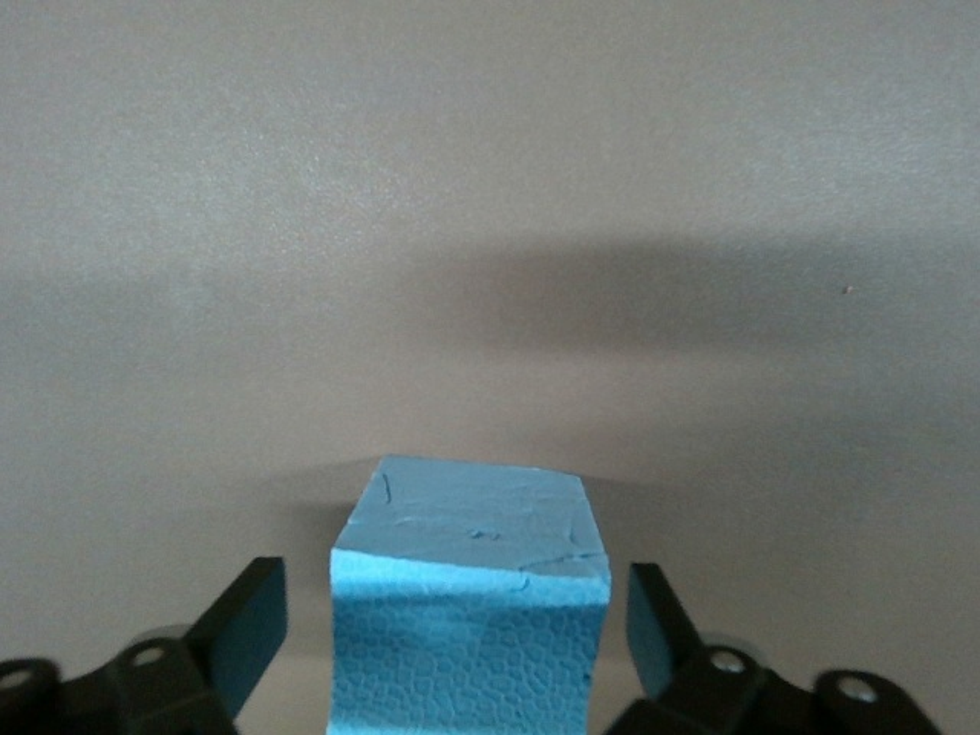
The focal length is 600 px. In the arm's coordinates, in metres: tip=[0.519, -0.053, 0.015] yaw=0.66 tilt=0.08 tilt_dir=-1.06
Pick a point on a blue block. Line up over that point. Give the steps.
Blue block: at (461, 611)
Going straight down, the gripper lands at: (457, 598)
Offset right in the image ≈ 0.005 m
Offset up in the image ≈ 0.024 m (measured in the arm's xy plane; from this camera angle, the point appears below the landing spot)
Image right, in the arm's axes = (cos(yaw), sin(yaw)) = (cos(0.66), sin(0.66)) = (0.790, 0.613)
Image up, in the arm's axes = (-sin(yaw), cos(yaw)) = (-0.613, 0.790)
Move = offset right × image right + offset up × image up = 0.005 × (0.790, 0.613) + 0.024 × (-0.613, 0.790) = (-0.011, 0.022) m
Goal = tip + move = (0.519, -0.053) + (-0.011, 0.022) = (0.508, -0.031) m
Distance to move = √((-0.011)² + 0.022²) = 0.025 m
Lined up to begin with (within 0.02 m)? 0.025 ≥ 0.02, so no
